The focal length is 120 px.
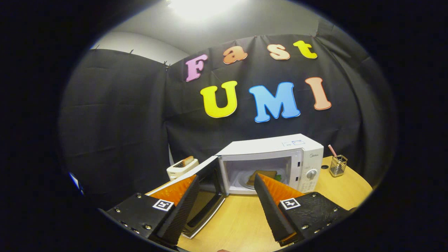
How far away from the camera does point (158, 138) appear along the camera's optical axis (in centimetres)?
95.3

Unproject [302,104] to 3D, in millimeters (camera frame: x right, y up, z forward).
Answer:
(542, 181, 656)

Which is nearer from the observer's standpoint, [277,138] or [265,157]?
[265,157]

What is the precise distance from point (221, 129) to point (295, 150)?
611mm

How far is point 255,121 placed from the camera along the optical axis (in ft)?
2.568

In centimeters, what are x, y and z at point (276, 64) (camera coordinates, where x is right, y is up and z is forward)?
(40.1, 55.5, 70.7)

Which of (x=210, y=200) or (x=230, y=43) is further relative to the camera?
(x=230, y=43)

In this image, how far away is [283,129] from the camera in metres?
0.713

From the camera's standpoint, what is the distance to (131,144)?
69.6 cm

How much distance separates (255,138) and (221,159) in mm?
436

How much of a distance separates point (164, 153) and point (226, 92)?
33.15 inches

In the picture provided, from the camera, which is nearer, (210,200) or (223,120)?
(210,200)

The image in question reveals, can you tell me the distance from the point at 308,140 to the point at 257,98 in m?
0.499

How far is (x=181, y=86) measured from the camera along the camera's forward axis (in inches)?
40.01

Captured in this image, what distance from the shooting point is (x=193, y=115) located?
0.959m

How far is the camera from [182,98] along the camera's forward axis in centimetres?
100.6

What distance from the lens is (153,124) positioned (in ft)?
3.031
